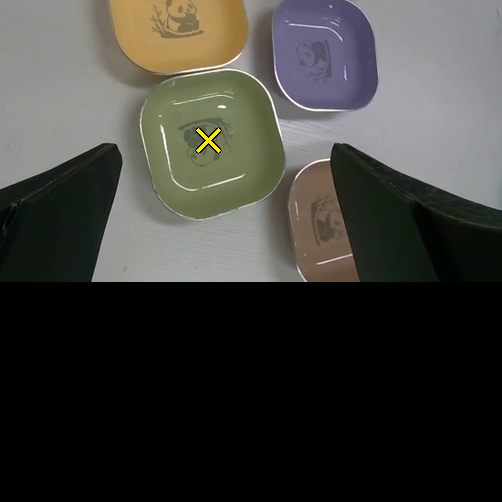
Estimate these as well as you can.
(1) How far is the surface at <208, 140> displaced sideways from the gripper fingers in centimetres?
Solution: The lateral shift required before the jaws line up with the surface at <208, 140> is 2.6 cm to the left.
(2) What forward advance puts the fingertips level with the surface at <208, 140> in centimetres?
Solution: Measured along the approach axis, the fingertips are short of the surface at <208, 140> by 14.0 cm.
